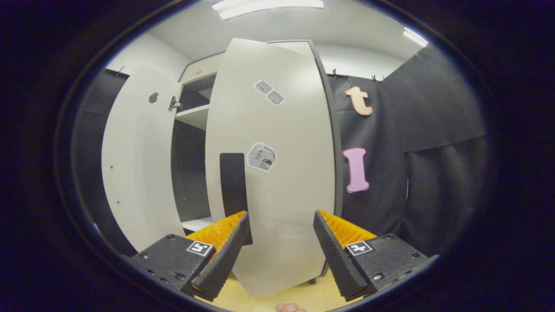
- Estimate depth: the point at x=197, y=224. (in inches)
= 15.7
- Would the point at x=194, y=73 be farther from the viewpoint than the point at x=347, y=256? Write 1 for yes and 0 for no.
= 1
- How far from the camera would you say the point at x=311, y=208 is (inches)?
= 11.3
